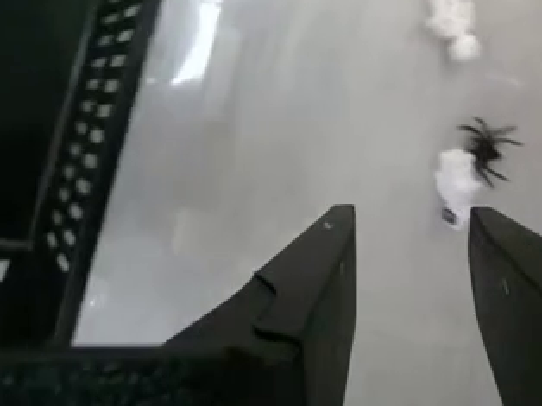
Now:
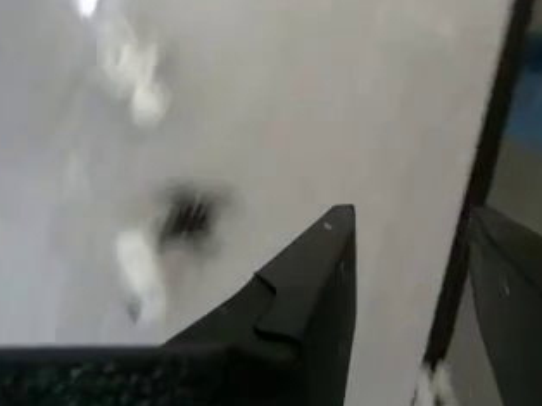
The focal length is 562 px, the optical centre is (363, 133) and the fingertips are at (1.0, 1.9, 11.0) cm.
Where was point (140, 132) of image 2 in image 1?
[458, 67]
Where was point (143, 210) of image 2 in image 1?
[455, 137]
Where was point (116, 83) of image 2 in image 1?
[442, 30]
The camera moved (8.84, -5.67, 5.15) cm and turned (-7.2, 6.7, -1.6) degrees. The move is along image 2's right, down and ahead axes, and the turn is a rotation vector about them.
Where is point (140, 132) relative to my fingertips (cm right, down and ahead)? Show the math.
Match in image 1: (458, 67)
Lens distortion: small
Without the rotation = (458, 67) rotated by (7.2, -6.7, 1.6) degrees = (396, -3)
Shift in x = 396 - 140 = 256 px
Pixels from centre = 396 - 363 = 33 px
Depth = (focal length × move right - pixels from centre × move ahead) / shift = (562 × 8.84 - 33 × 5.15) / 256 = (4968.08 - 169.95) / 256 = 4798.13 / 256 = 18.7 cm
Right of the camera = (x - centre x) × depth / focal length = (140 - 363) × 18.7 / 562 = -7.4 cm
Down from the camera = (y - centre y) × depth / focal length = (132 - 133) × 18.7 / 562 = 0.0 cm
From the fingertips = (right, down, depth) - fingertips = (-7.4, 0.0, 18.7) - (1.0, 1.9, 11.0) = (-8.4, -1.9, 7.7) cm
Between the fingers? no
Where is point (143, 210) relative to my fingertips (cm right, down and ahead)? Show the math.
Match in image 1: (455, 137)
Lens distortion: small
Without the rotation = (455, 137) rotated by (7.2, -6.7, 1.6) degrees = (390, 68)
Shift in x = 390 - 143 = 247 px
Pixels from centre = 390 - 363 = 27 px
Depth = (focal length × move right - pixels from centre × move ahead) / shift = (562 × 8.84 - 27 × 5.15) / 247 = (4968.08 - 139.05) / 247 = 4829.03 / 247 = 19.6 cm
Right of the camera = (x - centre x) × depth / focal length = (143 - 363) × 19.6 / 562 = -7.7 cm
Down from the camera = (y - centre y) × depth / focal length = (210 - 133) × 19.6 / 562 = 2.7 cm
From the fingertips = (right, down, depth) - fingertips = (-7.7, 2.7, 19.6) - (1.0, 1.9, 11.0) = (-8.7, 0.8, 8.6) cm
Between the fingers? no
